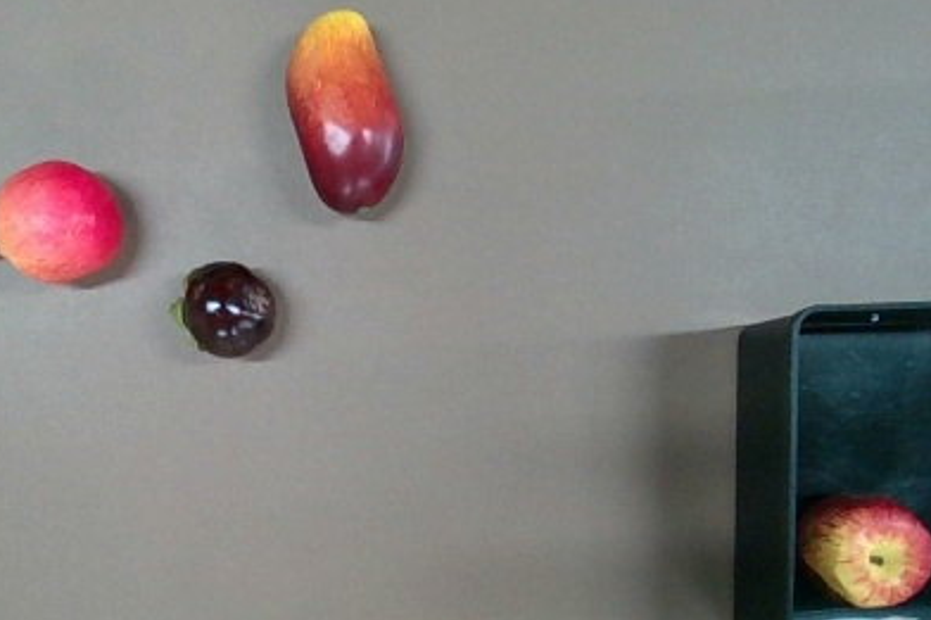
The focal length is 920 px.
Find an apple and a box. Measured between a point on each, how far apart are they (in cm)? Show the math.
Apple: at (868, 549), depth ≈ 55.4 cm
Box: at (761, 528), depth ≈ 56.5 cm
Difference across the image ≈ 6.1 cm
Depth difference = 56.5 - 55.4 = 1.1 cm
Straight-line distance = √(difference across the image² + depth difference²) = √(6.1² + 1.1²) = 6.2 cm
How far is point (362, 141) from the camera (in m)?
0.55
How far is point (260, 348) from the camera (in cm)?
62.2
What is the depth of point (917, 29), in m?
0.58
